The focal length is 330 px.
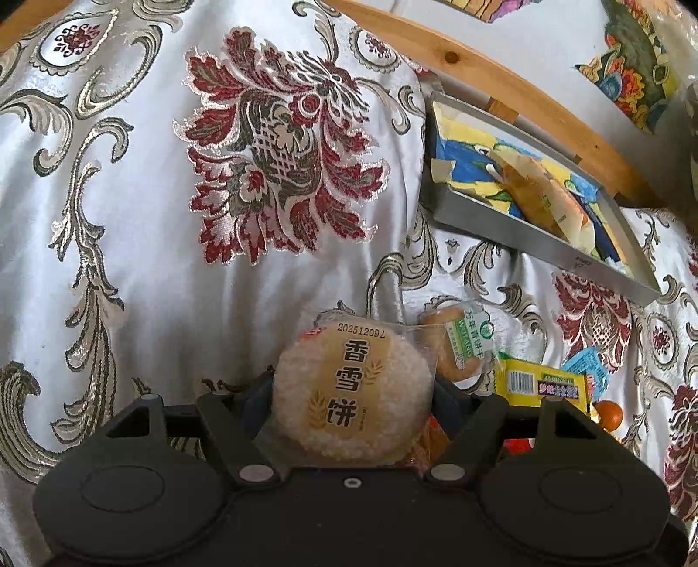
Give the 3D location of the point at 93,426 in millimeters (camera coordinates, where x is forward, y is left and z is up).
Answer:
(97, 109, -53)

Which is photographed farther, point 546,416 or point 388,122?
point 388,122

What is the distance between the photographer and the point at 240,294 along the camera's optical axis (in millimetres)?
155

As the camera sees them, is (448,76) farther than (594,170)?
No

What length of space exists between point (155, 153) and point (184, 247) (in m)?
0.055

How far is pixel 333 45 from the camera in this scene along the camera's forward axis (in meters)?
0.219

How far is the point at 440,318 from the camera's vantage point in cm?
19.5

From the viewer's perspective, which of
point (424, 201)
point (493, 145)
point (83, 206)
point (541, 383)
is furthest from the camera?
point (493, 145)

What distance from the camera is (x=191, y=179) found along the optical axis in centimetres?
14.5

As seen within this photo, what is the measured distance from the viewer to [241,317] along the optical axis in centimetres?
15.4

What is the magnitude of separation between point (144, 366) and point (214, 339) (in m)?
0.038

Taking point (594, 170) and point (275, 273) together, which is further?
point (594, 170)

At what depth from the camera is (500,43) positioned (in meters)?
0.348

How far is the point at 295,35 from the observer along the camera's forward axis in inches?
7.35

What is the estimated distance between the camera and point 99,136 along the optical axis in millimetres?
118

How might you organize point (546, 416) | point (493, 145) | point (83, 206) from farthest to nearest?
point (493, 145) > point (83, 206) > point (546, 416)

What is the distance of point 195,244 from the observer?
0.147 meters

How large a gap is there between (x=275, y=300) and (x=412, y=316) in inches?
3.58

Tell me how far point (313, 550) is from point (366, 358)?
0.317ft

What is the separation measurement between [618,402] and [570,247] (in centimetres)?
17.9

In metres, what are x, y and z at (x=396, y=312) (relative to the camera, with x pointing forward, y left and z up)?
(0.201, -0.027, -0.007)

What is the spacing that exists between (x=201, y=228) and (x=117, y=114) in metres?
0.090

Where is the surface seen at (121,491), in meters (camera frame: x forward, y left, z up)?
(0.046, 0.048, -0.039)
